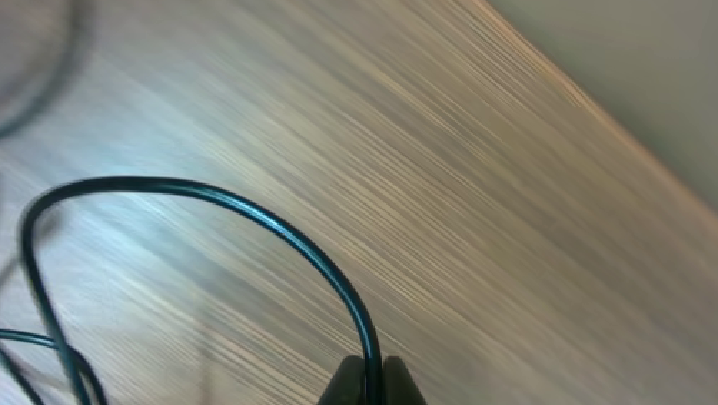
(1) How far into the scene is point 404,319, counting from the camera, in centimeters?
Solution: 26.8 cm.
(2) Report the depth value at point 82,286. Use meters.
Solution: 0.236 m.
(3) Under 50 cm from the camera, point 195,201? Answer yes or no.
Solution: Yes.
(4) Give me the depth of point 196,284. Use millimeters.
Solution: 248 mm.
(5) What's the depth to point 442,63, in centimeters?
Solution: 30.6 cm.
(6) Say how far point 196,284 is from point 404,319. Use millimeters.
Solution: 117 mm.
